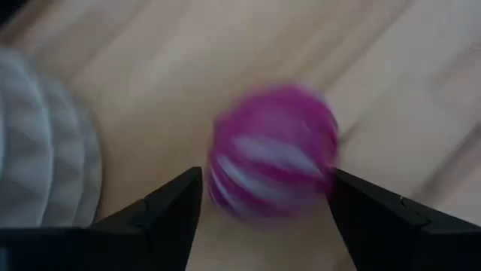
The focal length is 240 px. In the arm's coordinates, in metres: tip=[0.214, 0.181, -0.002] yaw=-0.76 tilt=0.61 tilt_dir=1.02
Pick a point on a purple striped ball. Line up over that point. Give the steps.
Purple striped ball: at (271, 162)
Where the gripper would land: (264, 180)
Error right in the image ≈ 0.003 m
Error up in the image ≈ 0.006 m
Image right, in the arm's axes = (cos(yaw), sin(yaw)) = (cos(-0.76), sin(-0.76)) = (0.725, -0.689)
Image up, in the arm's axes = (-sin(yaw), cos(yaw)) = (0.689, 0.725)
Move = error right · image right + error up · image up = 0.003 · (0.725, -0.689) + 0.006 · (0.689, 0.725) = (0.006, 0.002) m
Target = tip + move = (0.214, 0.181) + (0.006, 0.002) = (0.220, 0.183) m
Length of the move = √(0.006² + 0.002²) = 0.006 m
Lined up before the move (within 0.02 m)? 0.006 < 0.02, so yes
